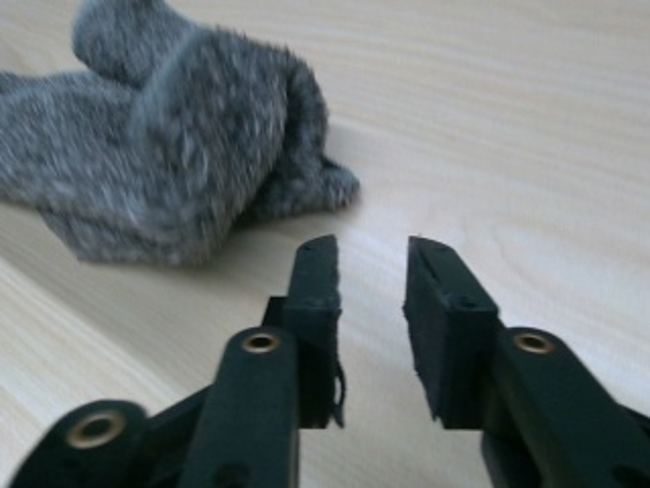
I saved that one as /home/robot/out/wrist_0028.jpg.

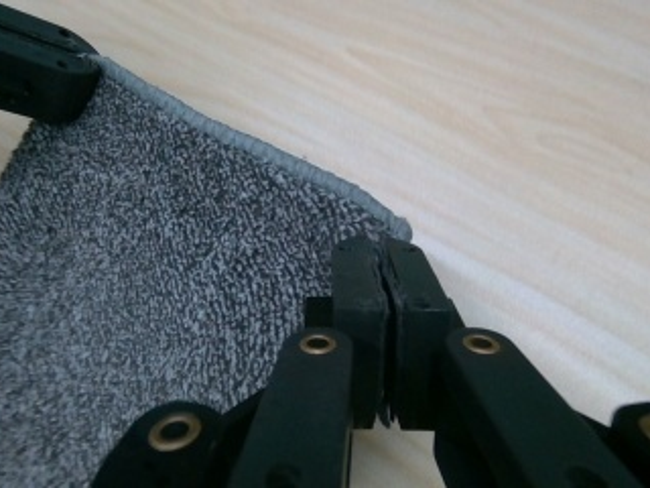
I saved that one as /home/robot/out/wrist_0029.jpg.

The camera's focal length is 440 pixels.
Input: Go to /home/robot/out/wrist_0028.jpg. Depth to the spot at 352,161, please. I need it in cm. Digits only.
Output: 20.9
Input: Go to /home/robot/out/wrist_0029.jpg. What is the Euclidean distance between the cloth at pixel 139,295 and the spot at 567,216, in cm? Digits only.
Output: 16.0
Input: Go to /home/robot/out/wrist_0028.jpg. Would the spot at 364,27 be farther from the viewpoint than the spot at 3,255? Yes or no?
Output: Yes.
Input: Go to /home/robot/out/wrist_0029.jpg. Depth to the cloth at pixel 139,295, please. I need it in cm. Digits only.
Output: 15.8
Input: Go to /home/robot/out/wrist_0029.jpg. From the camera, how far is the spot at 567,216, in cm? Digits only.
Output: 16.4
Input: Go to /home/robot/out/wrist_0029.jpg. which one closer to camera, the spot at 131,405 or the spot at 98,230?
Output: spot at 131,405
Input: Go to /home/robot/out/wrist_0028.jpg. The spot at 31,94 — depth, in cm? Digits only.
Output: 19.8
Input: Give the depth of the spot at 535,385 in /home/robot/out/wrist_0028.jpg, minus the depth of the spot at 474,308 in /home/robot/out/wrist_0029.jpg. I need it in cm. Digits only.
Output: -9.2
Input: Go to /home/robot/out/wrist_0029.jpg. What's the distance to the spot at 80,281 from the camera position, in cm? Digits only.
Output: 16.6
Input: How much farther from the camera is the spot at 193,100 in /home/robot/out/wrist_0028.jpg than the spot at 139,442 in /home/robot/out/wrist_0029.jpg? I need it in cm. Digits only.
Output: 8.9
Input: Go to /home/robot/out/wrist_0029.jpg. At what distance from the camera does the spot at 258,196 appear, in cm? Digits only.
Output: 14.6
